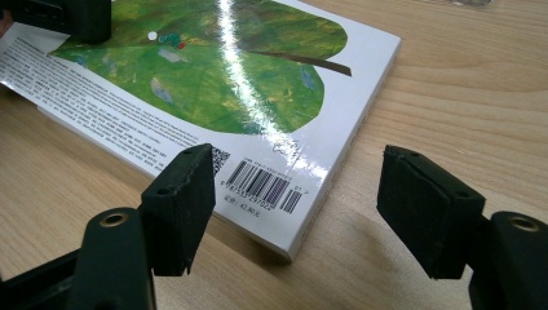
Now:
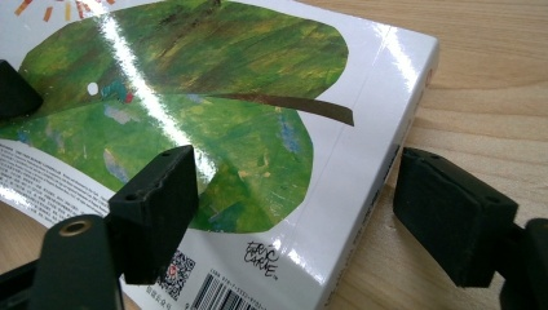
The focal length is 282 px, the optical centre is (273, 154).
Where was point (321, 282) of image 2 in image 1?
[319, 172]
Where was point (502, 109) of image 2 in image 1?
[444, 81]
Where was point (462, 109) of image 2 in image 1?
[418, 79]
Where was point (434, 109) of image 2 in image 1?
[399, 77]
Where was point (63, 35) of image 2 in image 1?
out of view
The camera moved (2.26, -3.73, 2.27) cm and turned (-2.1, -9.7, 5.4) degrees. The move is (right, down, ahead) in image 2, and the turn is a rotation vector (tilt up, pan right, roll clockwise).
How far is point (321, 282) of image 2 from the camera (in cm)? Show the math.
In image 1: (319, 172)
Lens distortion: small
Corrected for the turn = (319, 172) rotated by (2.1, 9.7, -5.4) degrees = (371, 155)
Parallax in y = 155 - 282 = -127 px
Pixels from centre = 155 - 154 = 1 px
Depth = (focal length * move down - pixels from centre * move ahead) / parallax = (282 * (-3.73) - 1 * 2.27) / (-127) = (-1051.86 - 2.27) / (-127) = -1054.13 / (-127) = 8.3 cm
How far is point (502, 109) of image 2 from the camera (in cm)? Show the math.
In image 1: (444, 81)
Lens distortion: small
Corrected for the turn = (444, 81) rotated by (2.1, 9.7, -5.4) degrees = (510, 39)
Parallax in y = 39 - 109 = -70 px
Pixels from centre = 39 - 154 = -115 px
Depth = (focal length * move down - pixels from centre * move ahead) / parallax = (282 * (-3.73) - (-115) * 2.27) / (-70) = (-1051.86 - (-261.05)) / (-70) = -790.81 / (-70) = 11.3 cm
